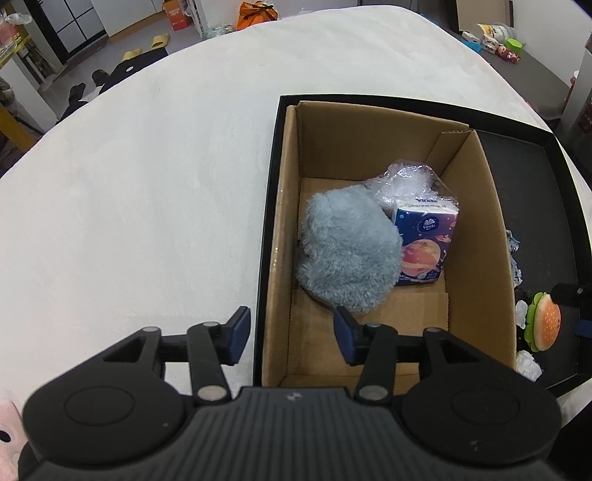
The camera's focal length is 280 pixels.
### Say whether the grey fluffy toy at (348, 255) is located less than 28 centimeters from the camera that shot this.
yes

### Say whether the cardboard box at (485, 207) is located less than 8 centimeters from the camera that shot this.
no

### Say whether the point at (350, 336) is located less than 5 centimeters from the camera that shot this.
no

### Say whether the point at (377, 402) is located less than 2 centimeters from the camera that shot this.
no

